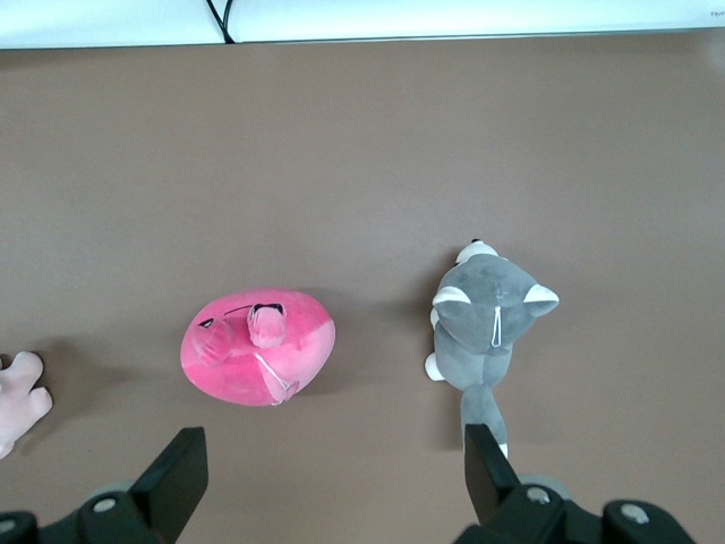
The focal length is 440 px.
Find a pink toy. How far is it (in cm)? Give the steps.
Pixel: (255, 346)
Endpoints: (181, 347), (332, 347)
Apparent span = 332 - 181 = 151 px
True span ≈ 17.8 cm
Depth = focal length × true span / apparent span = 440 × 17.8 / 151 = 51.9 cm
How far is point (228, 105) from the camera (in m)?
0.62
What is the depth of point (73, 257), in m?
0.62
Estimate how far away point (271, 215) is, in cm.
62.7
